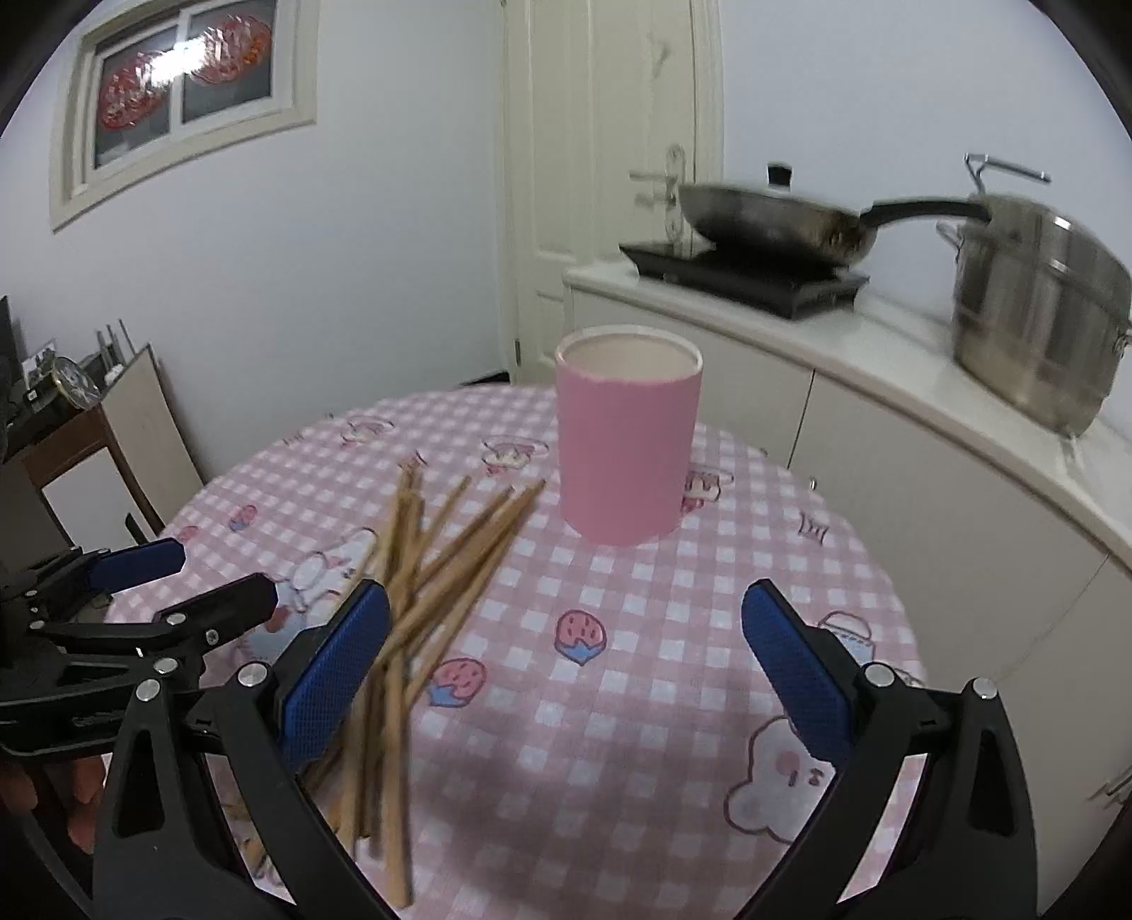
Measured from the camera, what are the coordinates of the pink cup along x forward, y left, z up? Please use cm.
19.8, -2.9, 3.5

